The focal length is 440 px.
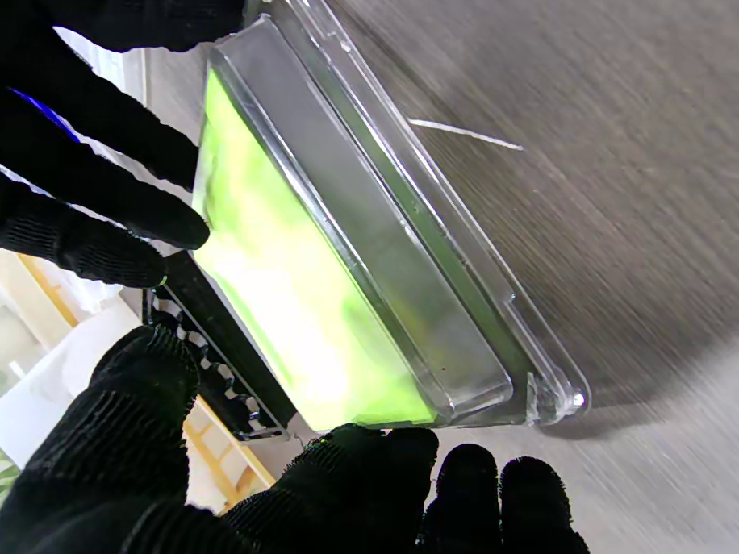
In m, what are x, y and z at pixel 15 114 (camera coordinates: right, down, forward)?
(-0.117, -0.054, 0.137)

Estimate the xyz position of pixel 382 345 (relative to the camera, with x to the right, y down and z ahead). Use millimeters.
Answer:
(3, 19, 123)

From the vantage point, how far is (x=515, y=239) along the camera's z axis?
12.5 centimetres

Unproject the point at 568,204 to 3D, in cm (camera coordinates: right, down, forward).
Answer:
(4.7, -1.7, 11.1)

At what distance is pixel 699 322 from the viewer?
0.351 feet

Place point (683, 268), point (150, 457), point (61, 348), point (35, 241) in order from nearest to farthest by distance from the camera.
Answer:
point (150, 457)
point (683, 268)
point (35, 241)
point (61, 348)

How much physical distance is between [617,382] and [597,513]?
0.236 feet

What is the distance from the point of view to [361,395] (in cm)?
14.1

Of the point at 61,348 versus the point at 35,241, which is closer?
the point at 35,241

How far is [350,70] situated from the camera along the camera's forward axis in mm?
116

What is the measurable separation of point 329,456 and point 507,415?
0.046 metres

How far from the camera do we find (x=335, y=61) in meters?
0.115

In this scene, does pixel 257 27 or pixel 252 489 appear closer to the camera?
pixel 257 27

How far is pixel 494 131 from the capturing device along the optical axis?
0.112 m

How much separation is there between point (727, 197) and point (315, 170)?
0.284 feet

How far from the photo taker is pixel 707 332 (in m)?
0.107

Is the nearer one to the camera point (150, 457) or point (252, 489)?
point (150, 457)

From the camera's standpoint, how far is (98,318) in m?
0.569

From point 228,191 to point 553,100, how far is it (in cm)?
9.6

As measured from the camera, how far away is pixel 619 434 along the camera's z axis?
0.463 feet

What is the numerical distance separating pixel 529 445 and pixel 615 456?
1.24 inches

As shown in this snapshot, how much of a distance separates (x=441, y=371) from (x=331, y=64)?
0.275 feet

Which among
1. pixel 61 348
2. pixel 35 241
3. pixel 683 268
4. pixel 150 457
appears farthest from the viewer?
pixel 61 348
